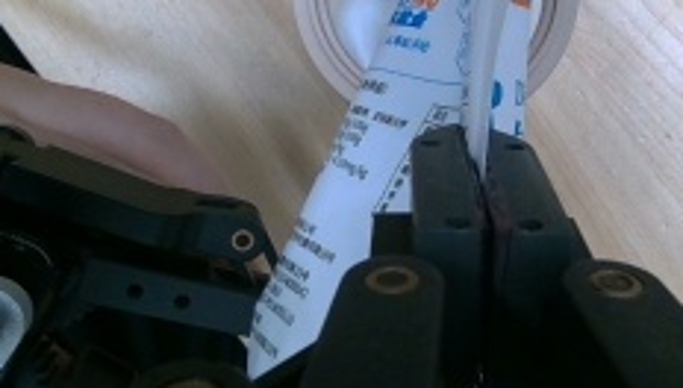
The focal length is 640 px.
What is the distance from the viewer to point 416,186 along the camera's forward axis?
0.09 m

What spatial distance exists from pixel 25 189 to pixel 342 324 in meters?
0.08

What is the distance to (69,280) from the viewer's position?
139mm

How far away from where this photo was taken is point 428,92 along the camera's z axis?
0.13m

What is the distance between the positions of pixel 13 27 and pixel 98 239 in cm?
19.0

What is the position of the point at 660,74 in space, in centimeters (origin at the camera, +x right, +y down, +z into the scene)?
(13.3, -5.0, 25.1)

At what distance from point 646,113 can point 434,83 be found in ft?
0.53

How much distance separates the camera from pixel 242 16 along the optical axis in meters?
0.27

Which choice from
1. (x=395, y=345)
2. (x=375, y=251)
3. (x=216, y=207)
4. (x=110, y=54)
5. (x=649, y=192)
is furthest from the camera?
(x=110, y=54)

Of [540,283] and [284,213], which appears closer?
[540,283]

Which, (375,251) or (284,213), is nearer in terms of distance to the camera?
(375,251)

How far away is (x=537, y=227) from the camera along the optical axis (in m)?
0.08

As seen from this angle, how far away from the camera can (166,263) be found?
0.14 m

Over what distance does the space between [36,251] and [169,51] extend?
163mm

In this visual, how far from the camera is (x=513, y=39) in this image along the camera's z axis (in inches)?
4.63

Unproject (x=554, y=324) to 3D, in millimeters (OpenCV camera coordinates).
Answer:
(26, 16, 75)

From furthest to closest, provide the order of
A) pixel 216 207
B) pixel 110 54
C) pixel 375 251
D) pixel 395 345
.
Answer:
pixel 110 54
pixel 216 207
pixel 375 251
pixel 395 345

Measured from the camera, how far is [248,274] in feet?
0.47

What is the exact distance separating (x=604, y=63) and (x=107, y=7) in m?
0.21

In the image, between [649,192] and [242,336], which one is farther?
[649,192]

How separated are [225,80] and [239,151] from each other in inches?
1.19

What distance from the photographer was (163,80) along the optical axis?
10.88 inches

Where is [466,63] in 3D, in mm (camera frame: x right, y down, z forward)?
(25, -26, 125)
